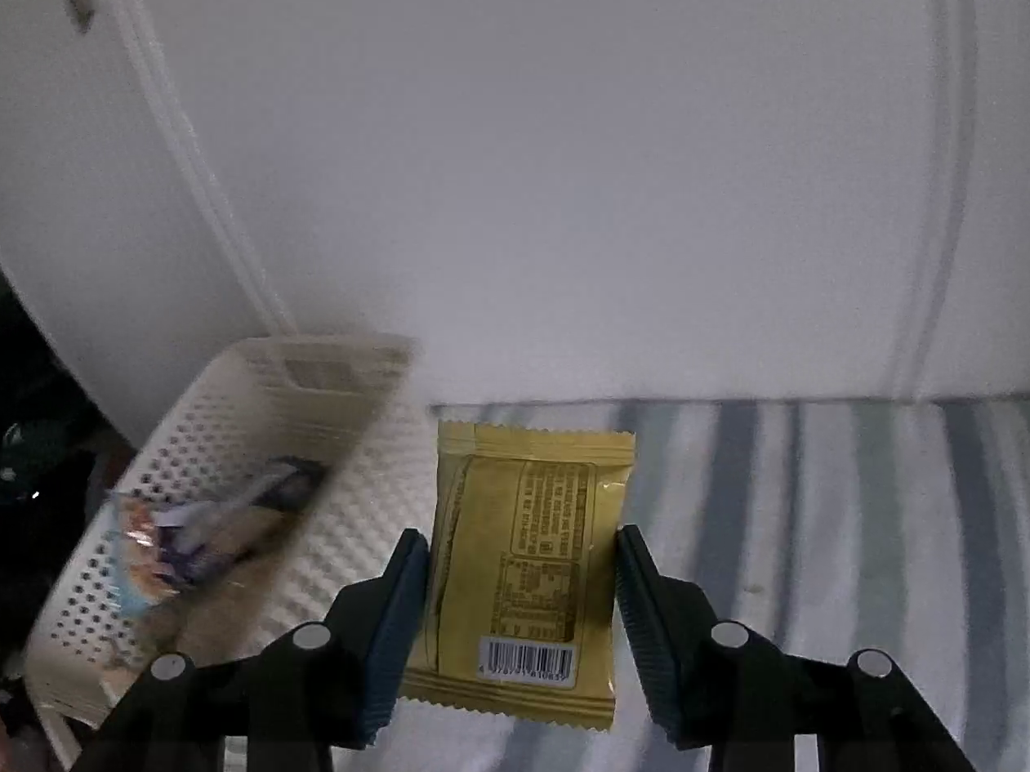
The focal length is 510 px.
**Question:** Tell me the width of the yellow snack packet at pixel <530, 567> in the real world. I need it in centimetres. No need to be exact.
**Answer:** That'd be about 4 cm.

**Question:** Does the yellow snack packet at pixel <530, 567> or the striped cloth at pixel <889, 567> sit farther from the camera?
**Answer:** The striped cloth is further.

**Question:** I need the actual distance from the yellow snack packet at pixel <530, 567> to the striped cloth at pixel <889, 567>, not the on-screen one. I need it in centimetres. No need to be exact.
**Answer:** 22 cm

